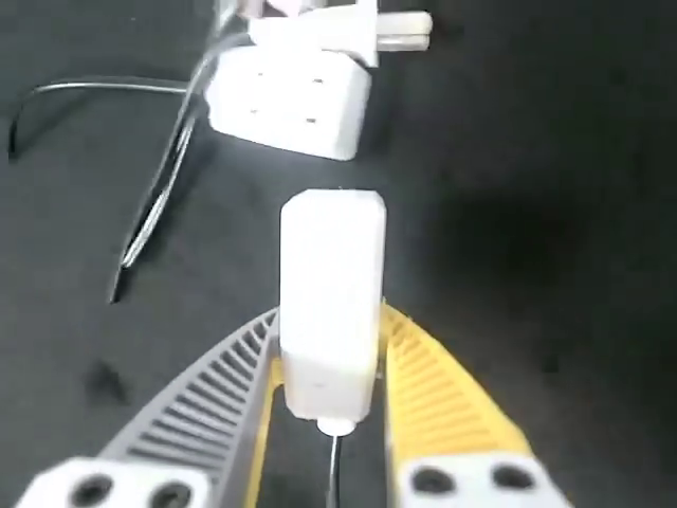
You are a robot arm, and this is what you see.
What's the z-distance of the slotted socket at (291, 100) from the camera? Use cm. Round it. ~15 centimeters
What's the z-distance of pixel (328, 174) from the camera? Use cm. Round it. ~17 centimeters
What's the z-distance of pixel (626, 485) from the camera? Use cm. Round it. ~13 centimeters
What's the z-distance of pixel (373, 440) from the camera? Use cm. Round it. ~16 centimeters
What's the z-distance of pixel (456, 55) from the camera? Use cm. Round it. ~15 centimeters
What's the z-distance of pixel (87, 339) from the camera? Use cm. Round it. ~21 centimeters
